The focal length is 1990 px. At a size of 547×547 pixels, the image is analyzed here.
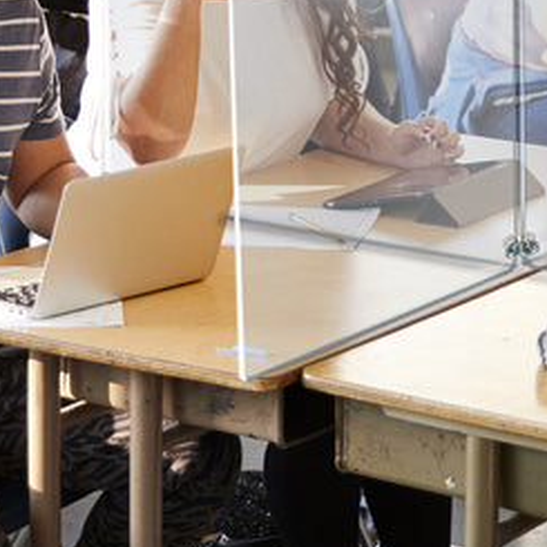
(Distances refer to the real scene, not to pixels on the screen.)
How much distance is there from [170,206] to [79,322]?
0.18m

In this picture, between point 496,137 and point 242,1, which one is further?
point 496,137

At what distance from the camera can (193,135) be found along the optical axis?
8.90ft

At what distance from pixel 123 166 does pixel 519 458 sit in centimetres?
86

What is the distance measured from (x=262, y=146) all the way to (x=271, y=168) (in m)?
0.04

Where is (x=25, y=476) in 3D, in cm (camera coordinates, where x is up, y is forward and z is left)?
(-25, 247, 30)

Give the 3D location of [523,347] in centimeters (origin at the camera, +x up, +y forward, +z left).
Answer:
(-9, 231, -29)

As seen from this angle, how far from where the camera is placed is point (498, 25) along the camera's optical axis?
2610 millimetres

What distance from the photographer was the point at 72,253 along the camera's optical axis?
2.36m

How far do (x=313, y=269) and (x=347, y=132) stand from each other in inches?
6.8

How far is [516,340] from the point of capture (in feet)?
7.67

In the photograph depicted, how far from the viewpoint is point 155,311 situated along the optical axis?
2.41m

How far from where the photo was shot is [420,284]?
8.18 ft

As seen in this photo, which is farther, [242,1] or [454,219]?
[454,219]

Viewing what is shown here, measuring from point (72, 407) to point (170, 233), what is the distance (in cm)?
26

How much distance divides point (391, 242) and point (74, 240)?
41 centimetres

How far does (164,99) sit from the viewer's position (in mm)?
2714

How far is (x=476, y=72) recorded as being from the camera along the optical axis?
8.55 feet

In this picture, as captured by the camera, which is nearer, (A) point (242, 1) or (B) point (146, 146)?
(A) point (242, 1)

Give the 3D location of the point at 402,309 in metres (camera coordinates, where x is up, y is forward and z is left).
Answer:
(-0.04, 2.45, -0.16)

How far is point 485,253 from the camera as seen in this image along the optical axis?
2614 mm
